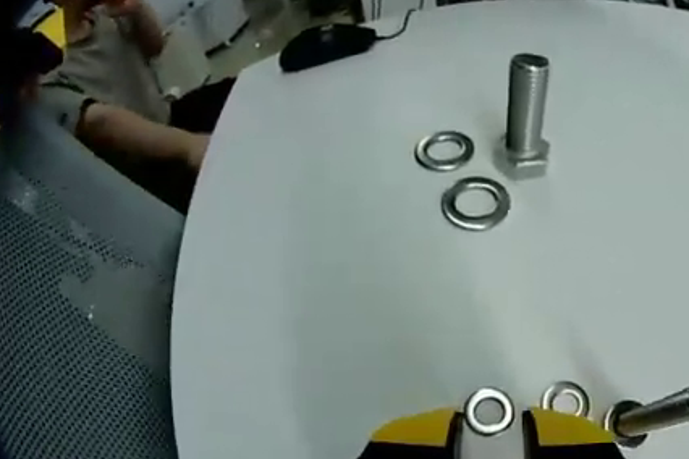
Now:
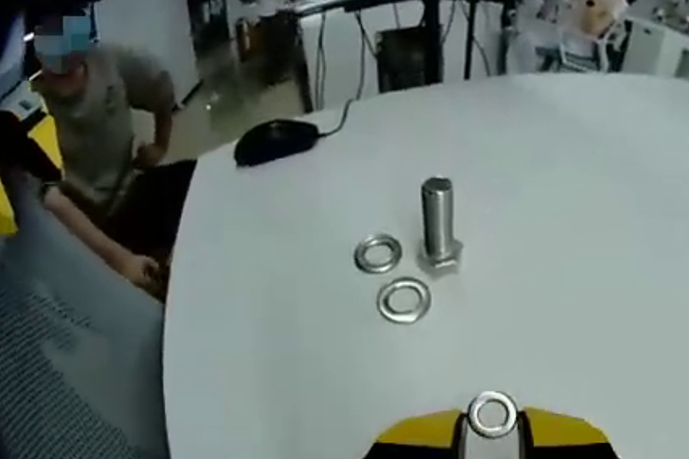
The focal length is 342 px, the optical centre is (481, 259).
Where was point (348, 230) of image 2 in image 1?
[408, 130]
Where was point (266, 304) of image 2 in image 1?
[304, 206]
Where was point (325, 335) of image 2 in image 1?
[374, 240]
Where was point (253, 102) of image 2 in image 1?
hidden
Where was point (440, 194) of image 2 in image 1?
[534, 72]
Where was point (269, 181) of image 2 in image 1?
[318, 85]
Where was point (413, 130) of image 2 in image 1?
[483, 35]
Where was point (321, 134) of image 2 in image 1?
[379, 38]
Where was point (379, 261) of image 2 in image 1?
[445, 157]
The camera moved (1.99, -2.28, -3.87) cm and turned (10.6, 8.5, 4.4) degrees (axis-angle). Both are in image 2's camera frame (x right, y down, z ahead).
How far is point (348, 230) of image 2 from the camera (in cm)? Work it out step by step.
In image 1: (408, 130)
Lens distortion: too large to triangulate
Depth by eye ≈ 26.7 cm
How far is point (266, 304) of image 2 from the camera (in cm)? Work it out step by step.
In image 1: (304, 206)
Lens distortion: too large to triangulate
Depth by eye ≈ 21.2 cm
